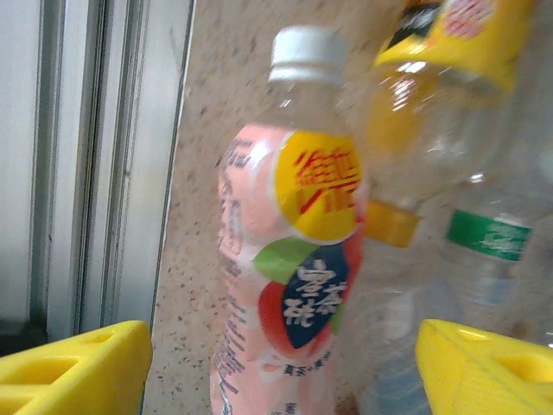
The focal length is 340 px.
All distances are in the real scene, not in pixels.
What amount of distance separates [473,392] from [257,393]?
10.4 centimetres

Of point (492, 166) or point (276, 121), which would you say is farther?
point (492, 166)

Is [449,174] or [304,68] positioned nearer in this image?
[304,68]

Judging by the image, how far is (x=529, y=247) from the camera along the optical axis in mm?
243

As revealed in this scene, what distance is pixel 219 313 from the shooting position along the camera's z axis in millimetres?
197

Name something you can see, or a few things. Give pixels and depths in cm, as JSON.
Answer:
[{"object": "pink peach-labelled bottle", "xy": [289, 259], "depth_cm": 12.7}]

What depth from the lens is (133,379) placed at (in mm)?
82

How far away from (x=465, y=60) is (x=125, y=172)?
16.0cm

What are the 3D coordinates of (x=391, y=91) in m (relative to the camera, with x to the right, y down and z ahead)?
(0.054, -0.057, 0.159)

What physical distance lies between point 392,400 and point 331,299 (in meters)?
0.127

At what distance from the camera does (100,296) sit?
18.0 centimetres

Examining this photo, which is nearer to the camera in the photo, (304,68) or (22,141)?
(304,68)

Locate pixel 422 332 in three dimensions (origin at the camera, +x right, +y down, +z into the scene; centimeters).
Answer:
(3.9, 3.2, 9.0)

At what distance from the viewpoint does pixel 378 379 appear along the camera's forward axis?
0.763ft

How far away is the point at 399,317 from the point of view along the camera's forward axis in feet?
0.730

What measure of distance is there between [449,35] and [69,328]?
0.756 ft

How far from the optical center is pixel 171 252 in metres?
0.182

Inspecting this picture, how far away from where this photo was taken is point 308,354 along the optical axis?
5.69 inches
